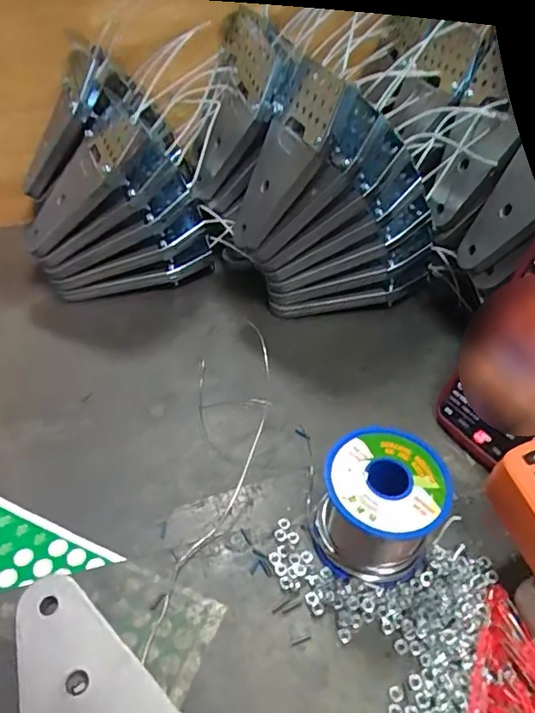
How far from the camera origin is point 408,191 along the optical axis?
16.37 inches

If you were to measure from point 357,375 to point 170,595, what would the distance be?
0.756ft

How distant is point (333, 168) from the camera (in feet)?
1.280

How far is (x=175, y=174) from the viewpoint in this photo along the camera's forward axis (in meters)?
0.437

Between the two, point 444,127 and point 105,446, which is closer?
point 105,446

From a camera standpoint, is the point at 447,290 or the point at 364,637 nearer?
the point at 364,637

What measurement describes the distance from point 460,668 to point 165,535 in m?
0.174

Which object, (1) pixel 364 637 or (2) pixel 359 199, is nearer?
(1) pixel 364 637

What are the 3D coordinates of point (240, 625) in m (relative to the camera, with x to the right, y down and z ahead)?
(-0.014, 0.143, 0.287)

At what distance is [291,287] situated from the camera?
1.510 feet

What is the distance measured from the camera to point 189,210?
457mm

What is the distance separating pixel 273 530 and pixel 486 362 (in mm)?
178

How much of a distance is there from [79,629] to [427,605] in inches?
7.02

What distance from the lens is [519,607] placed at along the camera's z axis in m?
0.286

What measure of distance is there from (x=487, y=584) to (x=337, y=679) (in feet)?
0.326

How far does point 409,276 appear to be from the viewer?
0.472 metres

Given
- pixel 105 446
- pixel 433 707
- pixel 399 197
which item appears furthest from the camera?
pixel 399 197

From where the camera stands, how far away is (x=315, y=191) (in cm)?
39.9

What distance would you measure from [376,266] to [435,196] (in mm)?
74

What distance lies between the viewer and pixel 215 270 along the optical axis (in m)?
0.515

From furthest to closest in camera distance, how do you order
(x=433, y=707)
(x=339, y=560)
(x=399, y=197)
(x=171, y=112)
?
(x=171, y=112) → (x=399, y=197) → (x=339, y=560) → (x=433, y=707)

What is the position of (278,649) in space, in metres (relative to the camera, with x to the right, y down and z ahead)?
(0.006, 0.151, 0.279)

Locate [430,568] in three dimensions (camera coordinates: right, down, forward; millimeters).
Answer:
(94, 122, 309)
